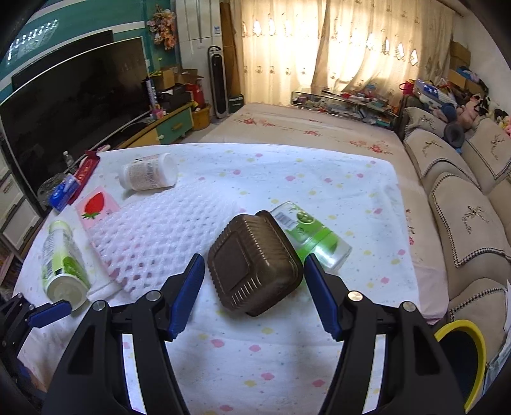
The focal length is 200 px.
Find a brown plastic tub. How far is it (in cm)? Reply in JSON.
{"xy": [253, 268], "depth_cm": 11.6}
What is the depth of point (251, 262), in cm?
11.9
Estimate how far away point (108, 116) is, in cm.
121.4
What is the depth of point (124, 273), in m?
0.129
